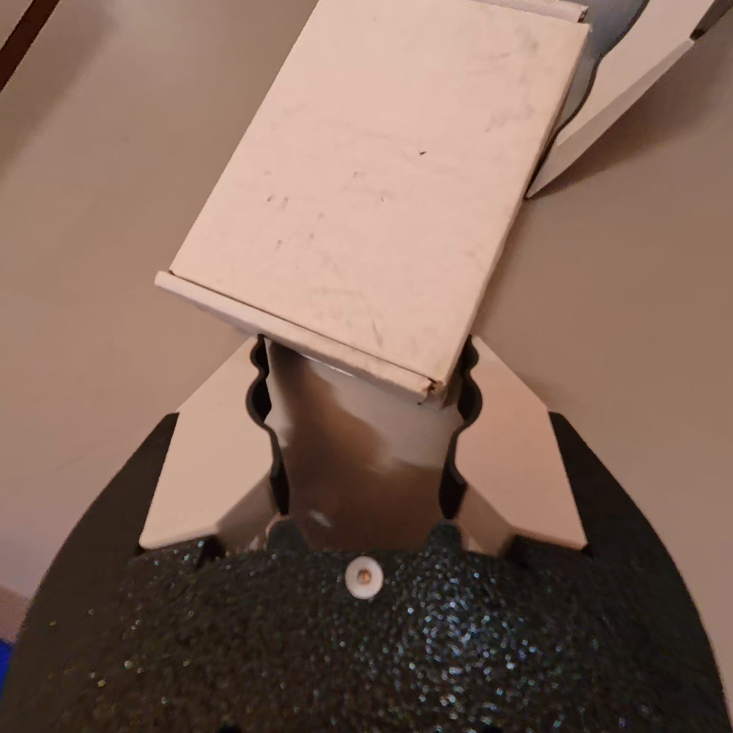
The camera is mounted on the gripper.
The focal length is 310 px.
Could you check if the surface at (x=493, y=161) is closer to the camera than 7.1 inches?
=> Yep.
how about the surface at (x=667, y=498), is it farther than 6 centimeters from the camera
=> Yep.
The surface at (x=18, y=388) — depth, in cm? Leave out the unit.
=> 16.4
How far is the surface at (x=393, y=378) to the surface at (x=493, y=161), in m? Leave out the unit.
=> 0.084
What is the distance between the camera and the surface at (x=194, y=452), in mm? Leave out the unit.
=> 76
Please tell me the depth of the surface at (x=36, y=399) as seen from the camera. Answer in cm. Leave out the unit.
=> 16.2
